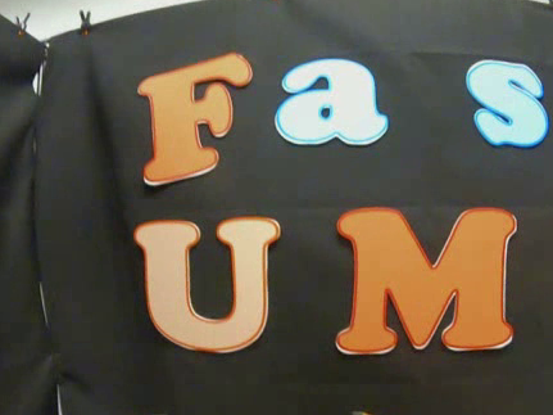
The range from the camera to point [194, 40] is 96.9 cm.
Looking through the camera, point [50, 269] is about 92.9 cm away.
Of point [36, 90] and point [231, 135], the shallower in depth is point [231, 135].
